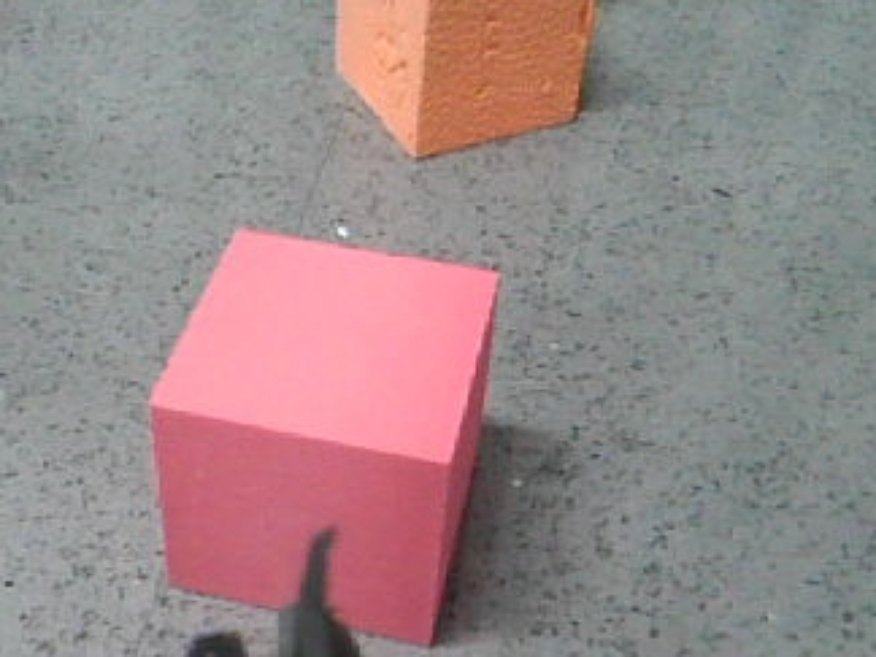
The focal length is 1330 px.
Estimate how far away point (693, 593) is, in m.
0.302
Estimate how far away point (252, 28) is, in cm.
49.7
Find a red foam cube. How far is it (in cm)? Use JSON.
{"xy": [325, 431], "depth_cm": 25.9}
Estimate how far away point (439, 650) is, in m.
0.293
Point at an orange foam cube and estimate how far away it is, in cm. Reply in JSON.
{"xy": [466, 14], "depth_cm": 40.0}
